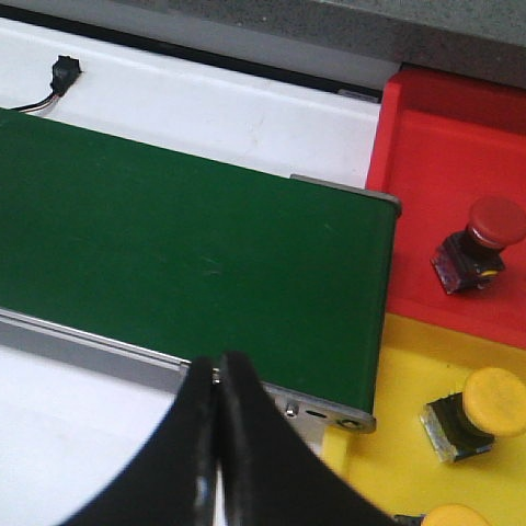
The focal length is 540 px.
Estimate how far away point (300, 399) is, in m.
0.297
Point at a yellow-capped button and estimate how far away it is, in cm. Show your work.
Location: (498, 400)
Opposite edges: (498, 368), (498, 435)
Size in pixels = 435 - 368 = 67 px
True size: about 3.5 cm
Distance = focal length * true size / size in pixels = 540 * 3.5 / 67 = 28.2 cm
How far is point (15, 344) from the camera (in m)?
0.381
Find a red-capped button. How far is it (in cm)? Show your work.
Location: (498, 224)
Opposite edges: (498, 196), (498, 249)
Size in pixels = 249 - 196 = 53 px
True size: about 3.7 cm
Distance = focal length * true size / size in pixels = 540 * 3.7 / 53 = 37.7 cm
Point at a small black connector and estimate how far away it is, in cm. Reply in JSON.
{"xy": [67, 68], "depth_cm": 52.0}
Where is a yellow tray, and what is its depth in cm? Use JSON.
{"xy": [517, 482], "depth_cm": 33.9}
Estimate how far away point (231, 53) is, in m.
0.530
